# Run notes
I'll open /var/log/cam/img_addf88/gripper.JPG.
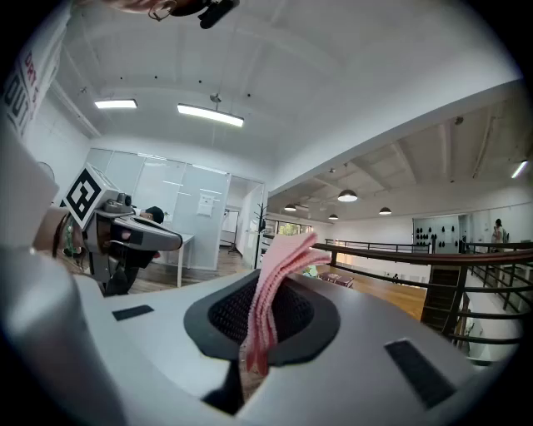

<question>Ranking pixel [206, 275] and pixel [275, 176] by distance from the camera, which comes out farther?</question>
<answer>pixel [275, 176]</answer>
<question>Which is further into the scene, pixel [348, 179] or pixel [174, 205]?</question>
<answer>pixel [348, 179]</answer>
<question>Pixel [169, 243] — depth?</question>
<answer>17 centimeters</answer>
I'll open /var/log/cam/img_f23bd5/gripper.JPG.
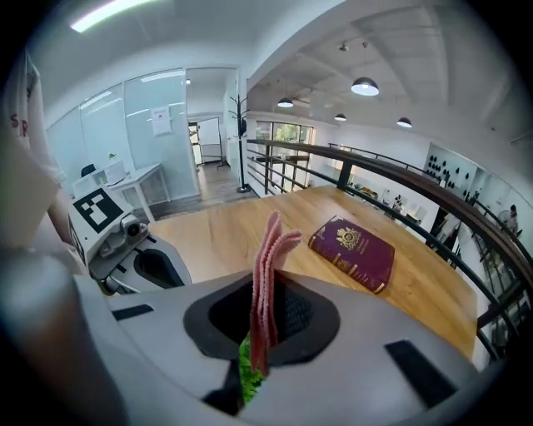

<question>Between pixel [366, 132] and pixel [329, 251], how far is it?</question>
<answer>612 centimeters</answer>
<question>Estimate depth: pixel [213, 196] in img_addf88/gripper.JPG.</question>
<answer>268 centimeters</answer>
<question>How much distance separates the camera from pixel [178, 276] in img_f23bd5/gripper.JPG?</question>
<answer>13 centimeters</answer>
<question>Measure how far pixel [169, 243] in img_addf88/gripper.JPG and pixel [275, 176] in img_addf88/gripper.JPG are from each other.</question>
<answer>304 centimeters</answer>
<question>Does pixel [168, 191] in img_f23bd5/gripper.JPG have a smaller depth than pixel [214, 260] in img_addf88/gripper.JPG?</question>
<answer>yep</answer>
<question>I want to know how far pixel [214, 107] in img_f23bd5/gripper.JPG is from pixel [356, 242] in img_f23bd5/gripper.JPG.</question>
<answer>459 centimeters</answer>
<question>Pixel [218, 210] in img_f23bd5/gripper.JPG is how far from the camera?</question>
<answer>50 centimeters</answer>
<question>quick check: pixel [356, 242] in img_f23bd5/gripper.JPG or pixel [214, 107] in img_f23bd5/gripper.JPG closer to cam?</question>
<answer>pixel [356, 242] in img_f23bd5/gripper.JPG</answer>
